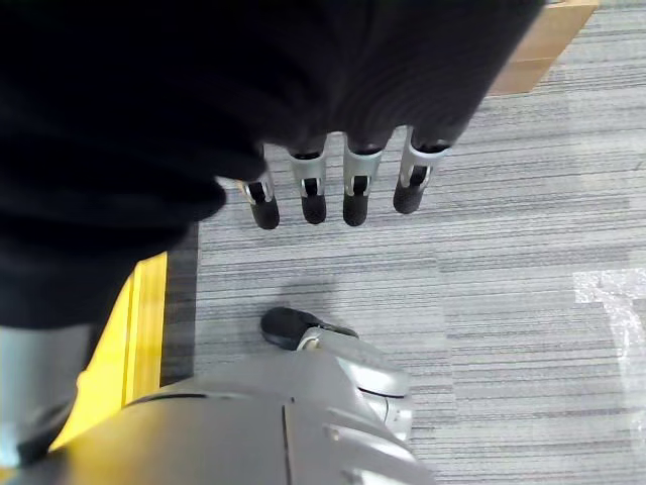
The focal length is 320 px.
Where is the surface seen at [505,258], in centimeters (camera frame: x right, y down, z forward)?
(35.8, 0.0, 58.1)

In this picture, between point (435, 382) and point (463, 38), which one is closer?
point (463, 38)

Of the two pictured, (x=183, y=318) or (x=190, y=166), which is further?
(x=183, y=318)

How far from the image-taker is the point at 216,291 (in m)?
0.609

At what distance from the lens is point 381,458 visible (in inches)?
4.45

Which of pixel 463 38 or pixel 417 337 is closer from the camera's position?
pixel 463 38

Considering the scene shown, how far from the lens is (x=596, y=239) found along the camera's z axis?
22.57 inches

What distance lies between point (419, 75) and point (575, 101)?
31.06 inches

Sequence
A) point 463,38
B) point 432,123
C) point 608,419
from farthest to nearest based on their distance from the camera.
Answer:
1. point 608,419
2. point 432,123
3. point 463,38

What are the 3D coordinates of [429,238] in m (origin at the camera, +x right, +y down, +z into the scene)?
(0.228, -0.035, 0.597)

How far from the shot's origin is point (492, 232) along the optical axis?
23.24 inches

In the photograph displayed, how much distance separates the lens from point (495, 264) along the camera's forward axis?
1.903ft

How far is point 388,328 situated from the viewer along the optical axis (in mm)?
574

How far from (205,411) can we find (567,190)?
72.9 centimetres

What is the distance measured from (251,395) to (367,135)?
107mm

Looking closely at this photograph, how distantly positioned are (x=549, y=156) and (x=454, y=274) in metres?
0.294

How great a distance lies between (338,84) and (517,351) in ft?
2.077

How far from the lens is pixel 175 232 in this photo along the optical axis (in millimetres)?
68

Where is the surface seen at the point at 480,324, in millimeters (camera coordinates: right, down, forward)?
(305, 118, 564)

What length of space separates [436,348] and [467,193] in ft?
0.966

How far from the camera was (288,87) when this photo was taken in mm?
60

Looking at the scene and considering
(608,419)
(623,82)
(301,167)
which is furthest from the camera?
(623,82)

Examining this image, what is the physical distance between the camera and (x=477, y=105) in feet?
0.274
